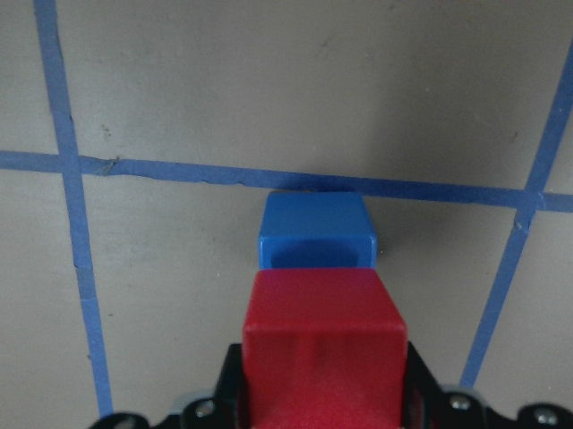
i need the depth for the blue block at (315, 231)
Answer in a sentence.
From the lens, the blue block at (315, 231) is about 17.3 cm away.
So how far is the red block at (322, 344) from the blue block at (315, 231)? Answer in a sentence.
A straight line from the red block at (322, 344) to the blue block at (315, 231) would be 5.6 cm long.
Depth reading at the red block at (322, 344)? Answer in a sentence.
From the viewpoint of this photo, the red block at (322, 344) is 12.8 cm away.
